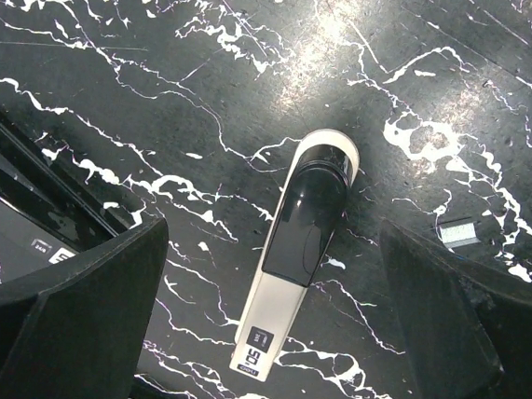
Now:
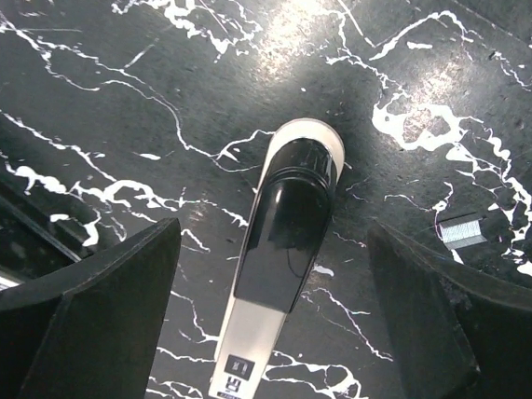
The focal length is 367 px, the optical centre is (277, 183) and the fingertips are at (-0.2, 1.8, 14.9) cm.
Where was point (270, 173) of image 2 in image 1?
[299, 166]
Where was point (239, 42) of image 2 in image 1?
[276, 64]
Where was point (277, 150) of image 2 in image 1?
[303, 152]
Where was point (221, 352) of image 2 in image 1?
[243, 330]
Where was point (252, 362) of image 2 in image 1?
[272, 334]
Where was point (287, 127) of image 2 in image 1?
[312, 135]
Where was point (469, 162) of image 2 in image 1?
[465, 173]
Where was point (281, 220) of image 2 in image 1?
[306, 203]
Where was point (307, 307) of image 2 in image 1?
[321, 296]
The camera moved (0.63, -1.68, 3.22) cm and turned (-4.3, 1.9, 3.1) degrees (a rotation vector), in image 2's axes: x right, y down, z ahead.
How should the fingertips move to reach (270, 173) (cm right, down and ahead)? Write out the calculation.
Match in image 1: (299, 166)
Lens distortion: small
Corrected for the turn = (299, 166) rotated by (4.3, -1.9, -3.1) degrees = (285, 137)
Parallax in y = 137 - 173 = -36 px
Pixels from centre = 137 - 183 = -46 px
Depth = (focal length × move down - pixels from centre × move ahead) / parallax = (367 × (-1.68) - (-46) × 3.22) / (-36) = (-616.56 - (-148.12)) / (-36) = -468.44 / (-36) = 13.0 cm
Right of the camera = (x - centre x) × depth / focal length = (270 - 277) × 13.0 / 367 = -0.2 cm
Down from the camera = (y - centre y) × depth / focal length = (173 - 183) × 13.0 / 367 = -0.4 cm
Offset = (right, down, depth) - fingertips = (-0.2, -0.4, 13.0) - (-0.2, 1.8, 14.9) = (0.0, -2.2, -1.9) cm
Between the fingers? no
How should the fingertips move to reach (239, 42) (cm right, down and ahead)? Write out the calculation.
Match in image 1: (276, 64)
Lens distortion: small
Corrected for the turn = (276, 64) rotated by (4.3, -1.9, -3.1) degrees = (256, 33)
Parallax in x = 256 - 239 = 17 px
Pixels from centre = 256 - 277 = -21 px
Depth = (focal length × move right - pixels from centre × move ahead) / parallax = (367 × 0.63 - (-21) × 3.22) / 17 = (231.21 - (-67.62)) / 17 = 298.83 / 17 = 17.6 cm
Right of the camera = (x - centre x) × depth / focal length = (239 - 277) × 17.6 / 367 = -1.8 cm
Down from the camera = (y - centre y) × depth / focal length = (42 - 183) × 17.6 / 367 = -6.8 cm
Offset = (right, down, depth) - fingertips = (-1.8, -6.8, 17.6) - (-0.2, 1.8, 14.9) = (-1.6, -8.6, 2.7) cm
Between the fingers? no
